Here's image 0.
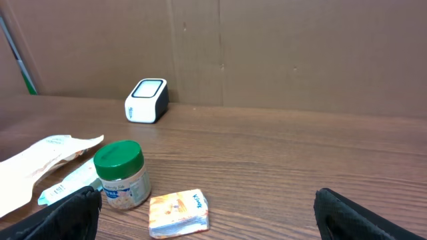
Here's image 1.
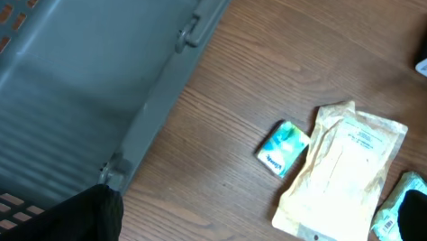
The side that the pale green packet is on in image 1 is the right.
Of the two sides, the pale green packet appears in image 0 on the left.
